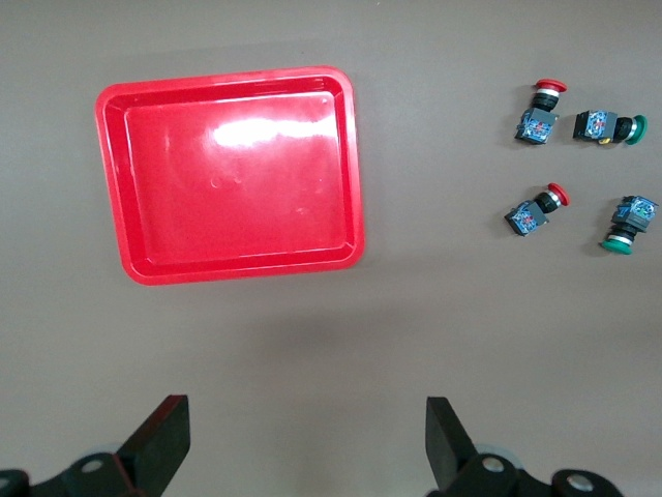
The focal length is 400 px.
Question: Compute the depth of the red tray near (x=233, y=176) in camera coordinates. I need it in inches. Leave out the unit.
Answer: 21.7

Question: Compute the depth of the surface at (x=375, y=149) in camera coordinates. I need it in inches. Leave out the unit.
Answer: 21.6

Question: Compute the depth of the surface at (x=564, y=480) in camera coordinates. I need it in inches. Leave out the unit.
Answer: 3.8

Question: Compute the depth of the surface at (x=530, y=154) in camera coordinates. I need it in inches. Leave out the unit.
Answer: 21.8

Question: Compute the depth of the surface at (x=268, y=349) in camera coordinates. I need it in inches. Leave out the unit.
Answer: 23.5

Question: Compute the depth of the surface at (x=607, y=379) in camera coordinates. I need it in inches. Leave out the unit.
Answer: 24.2

